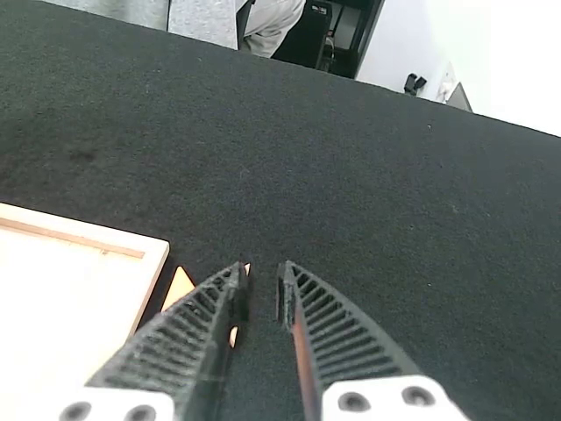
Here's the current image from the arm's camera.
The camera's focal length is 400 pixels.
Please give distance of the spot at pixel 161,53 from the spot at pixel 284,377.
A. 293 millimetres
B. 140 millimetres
A
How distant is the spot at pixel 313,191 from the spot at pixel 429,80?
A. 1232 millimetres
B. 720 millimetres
B
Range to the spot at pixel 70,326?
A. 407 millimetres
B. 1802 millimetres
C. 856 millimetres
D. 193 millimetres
D
